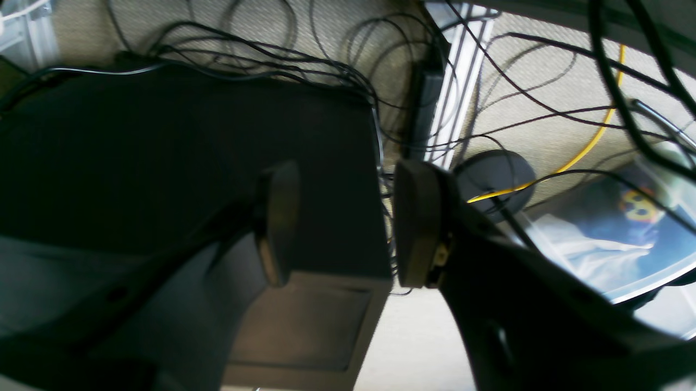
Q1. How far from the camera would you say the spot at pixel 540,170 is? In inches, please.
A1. Roughly 28 inches.

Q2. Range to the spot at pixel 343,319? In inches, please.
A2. That's 10 inches.

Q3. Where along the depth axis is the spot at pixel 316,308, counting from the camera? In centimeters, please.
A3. The spot at pixel 316,308 sits about 25 centimeters away.

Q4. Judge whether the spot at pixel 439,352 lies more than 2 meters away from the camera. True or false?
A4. false

